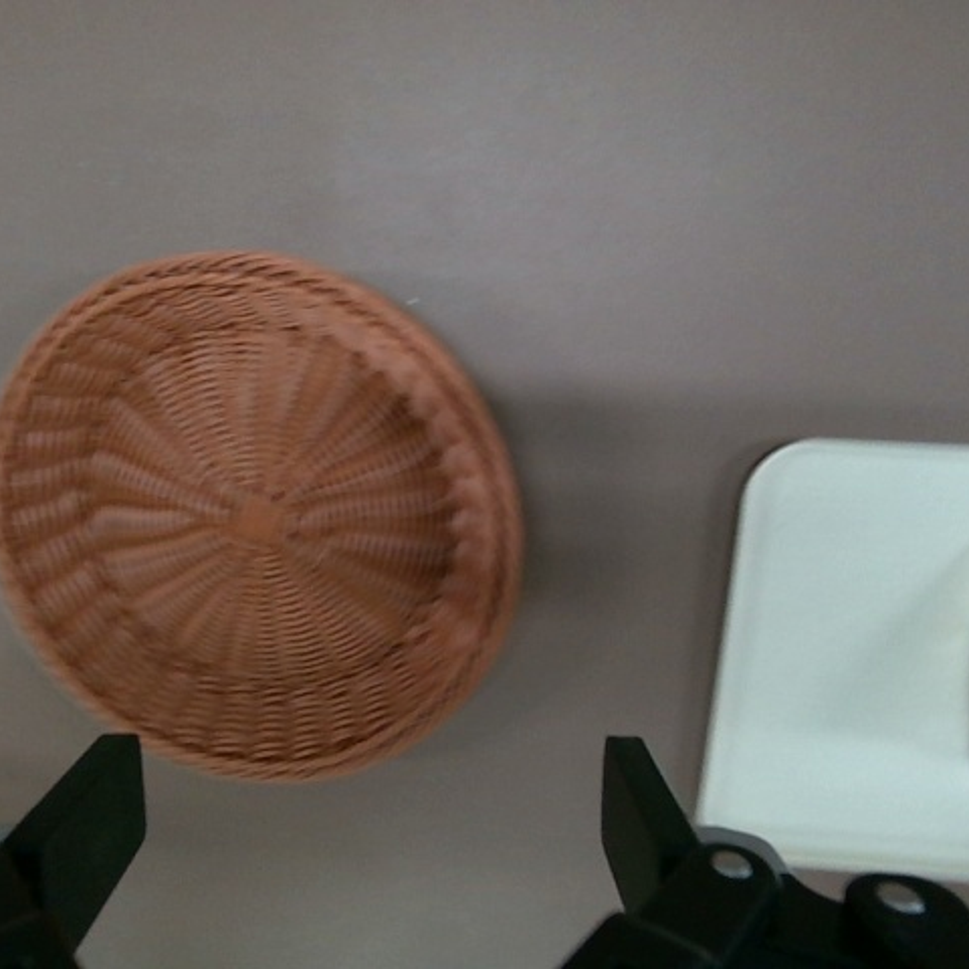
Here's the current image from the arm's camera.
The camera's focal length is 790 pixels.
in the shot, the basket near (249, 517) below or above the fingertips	above
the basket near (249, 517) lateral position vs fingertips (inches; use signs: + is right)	-3.8
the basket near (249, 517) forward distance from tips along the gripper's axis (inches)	11.6
